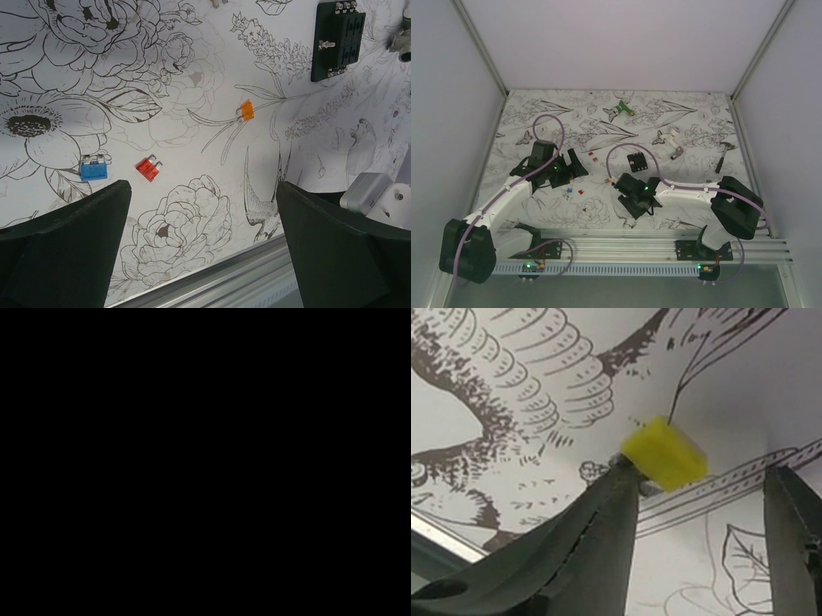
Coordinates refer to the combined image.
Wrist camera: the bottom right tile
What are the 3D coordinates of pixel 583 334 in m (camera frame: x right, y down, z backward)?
(-0.007, -0.028, -0.131)

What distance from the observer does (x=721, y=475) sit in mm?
151

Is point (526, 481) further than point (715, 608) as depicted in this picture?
No

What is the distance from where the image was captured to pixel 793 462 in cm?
14.5

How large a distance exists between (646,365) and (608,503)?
1.41 inches

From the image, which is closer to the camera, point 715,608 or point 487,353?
point 487,353

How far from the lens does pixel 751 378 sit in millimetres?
132

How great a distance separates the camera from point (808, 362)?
0.421 ft

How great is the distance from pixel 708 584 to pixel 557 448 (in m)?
0.061

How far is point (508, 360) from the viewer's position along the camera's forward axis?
13.8 centimetres

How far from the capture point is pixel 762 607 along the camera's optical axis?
18.0cm

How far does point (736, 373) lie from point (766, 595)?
76mm

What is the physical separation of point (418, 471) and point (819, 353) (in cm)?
10.3

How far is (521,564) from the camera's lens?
88mm

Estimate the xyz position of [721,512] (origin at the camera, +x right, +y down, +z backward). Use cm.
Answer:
(2.8, 1.3, -15.9)

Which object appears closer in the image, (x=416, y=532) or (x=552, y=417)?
(x=552, y=417)

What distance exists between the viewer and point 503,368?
0.456 ft
